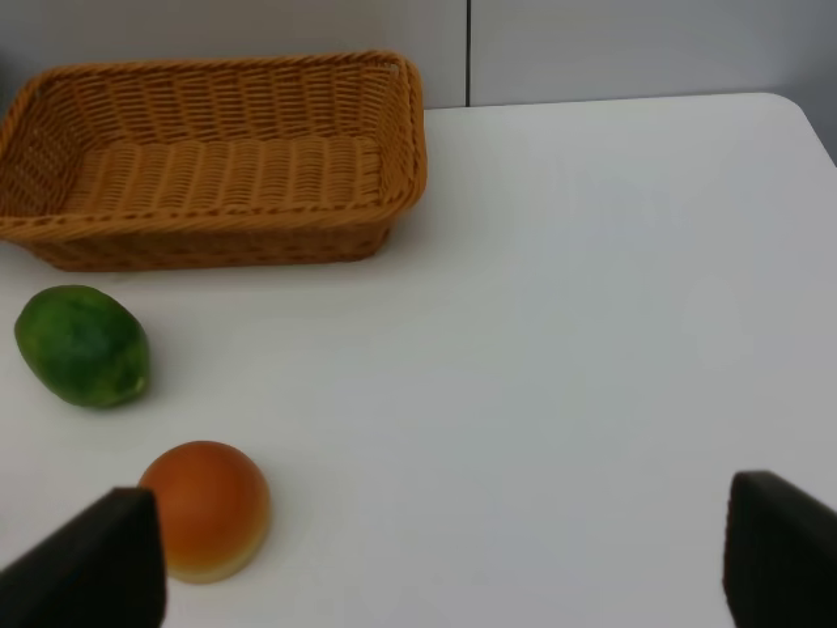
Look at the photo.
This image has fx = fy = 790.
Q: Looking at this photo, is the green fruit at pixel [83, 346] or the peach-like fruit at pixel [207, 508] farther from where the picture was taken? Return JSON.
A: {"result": "green fruit"}
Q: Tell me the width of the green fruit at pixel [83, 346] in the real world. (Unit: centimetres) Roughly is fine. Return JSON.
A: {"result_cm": 8}
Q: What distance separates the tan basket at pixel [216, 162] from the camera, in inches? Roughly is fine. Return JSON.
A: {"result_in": 25}
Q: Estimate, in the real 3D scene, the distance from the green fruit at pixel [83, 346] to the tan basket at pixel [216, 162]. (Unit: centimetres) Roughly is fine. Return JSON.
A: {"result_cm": 24}
